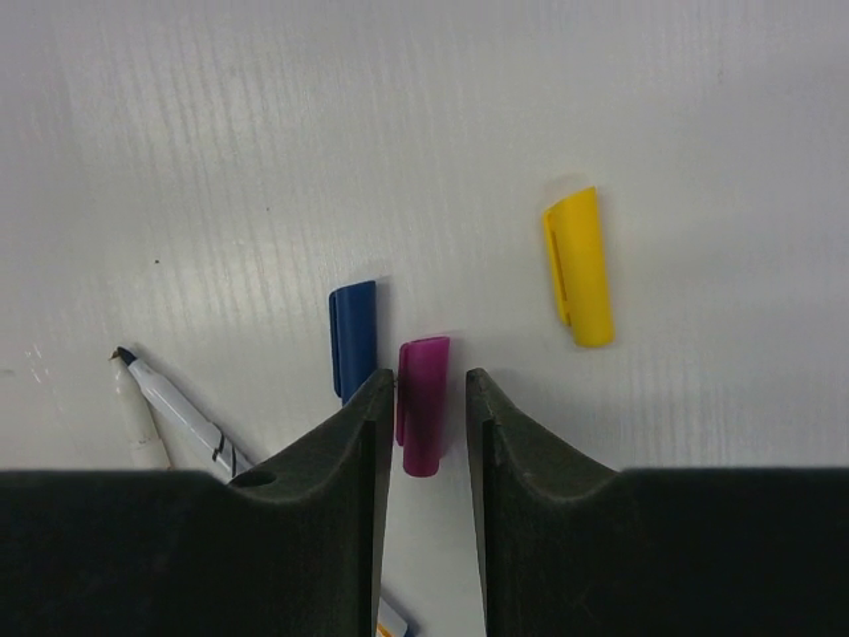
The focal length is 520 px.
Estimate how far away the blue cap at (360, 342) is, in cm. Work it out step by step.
True span: about 1.3 cm
Opposite edges: (332, 342), (376, 342)
Span in the image = 376 - 332 = 44 px
Depth = focal length * true span / span in the image = 520 * 1.3 / 44 = 15.4 cm
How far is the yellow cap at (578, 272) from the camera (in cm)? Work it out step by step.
True span: about 4.0 cm
Opposite edges: (568, 198), (588, 347)
Span in the image = sqrt((588 - 568)^2 + (347 - 198)^2) = 150 px
Depth = focal length * true span / span in the image = 520 * 4.0 / 150 = 13.9 cm
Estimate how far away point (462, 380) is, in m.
0.154
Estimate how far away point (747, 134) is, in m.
0.134
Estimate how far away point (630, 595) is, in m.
0.035
